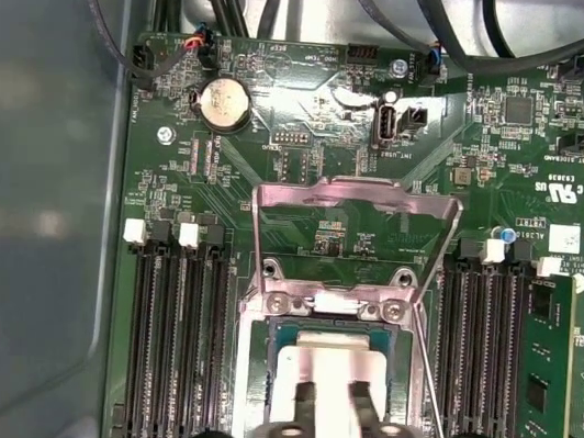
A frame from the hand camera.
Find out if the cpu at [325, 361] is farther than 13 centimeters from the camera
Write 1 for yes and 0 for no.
1

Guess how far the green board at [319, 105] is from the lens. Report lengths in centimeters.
18.2 centimeters

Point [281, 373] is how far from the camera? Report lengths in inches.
6.7 inches

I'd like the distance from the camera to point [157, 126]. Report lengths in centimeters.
18.3 centimeters

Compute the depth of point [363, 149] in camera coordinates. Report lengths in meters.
0.181 meters

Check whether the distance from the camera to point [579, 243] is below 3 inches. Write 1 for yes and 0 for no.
0

